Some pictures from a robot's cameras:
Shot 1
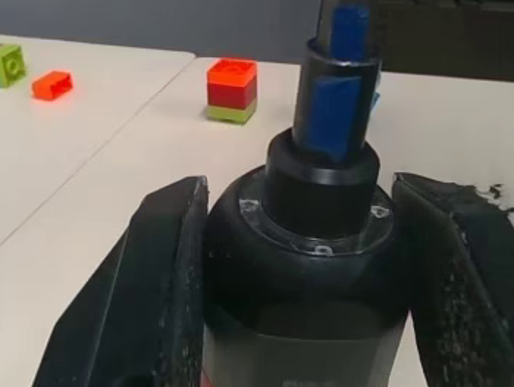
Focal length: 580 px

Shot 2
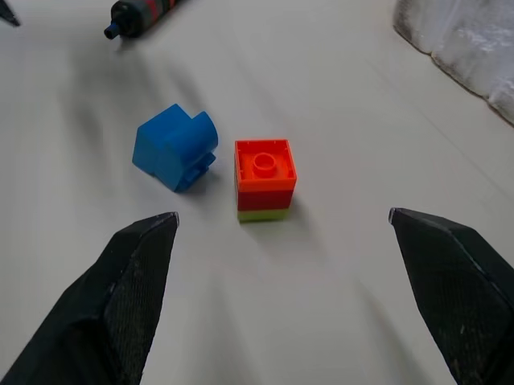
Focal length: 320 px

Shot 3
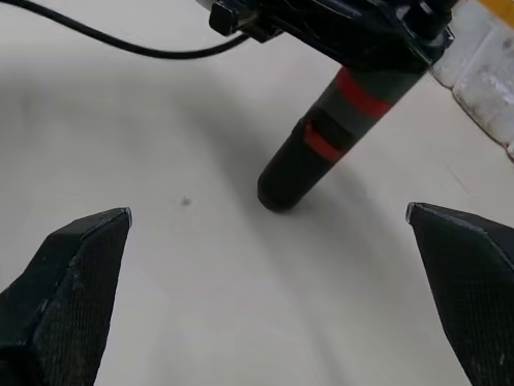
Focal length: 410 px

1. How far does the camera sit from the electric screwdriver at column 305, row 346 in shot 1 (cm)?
8.3cm
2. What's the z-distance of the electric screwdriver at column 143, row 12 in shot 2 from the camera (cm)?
29.6cm
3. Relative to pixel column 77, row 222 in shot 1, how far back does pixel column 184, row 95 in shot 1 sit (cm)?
15.6cm
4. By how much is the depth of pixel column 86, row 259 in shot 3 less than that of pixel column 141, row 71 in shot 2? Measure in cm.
20.5cm
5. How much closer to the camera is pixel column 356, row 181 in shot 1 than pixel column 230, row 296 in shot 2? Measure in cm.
8.9cm
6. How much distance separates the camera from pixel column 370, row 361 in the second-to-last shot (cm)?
15.4cm
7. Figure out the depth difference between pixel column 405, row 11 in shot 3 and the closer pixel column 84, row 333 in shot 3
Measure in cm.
10.0cm
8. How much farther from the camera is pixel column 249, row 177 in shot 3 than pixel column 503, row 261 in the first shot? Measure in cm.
22.3cm
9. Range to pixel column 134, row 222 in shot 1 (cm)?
8.0cm
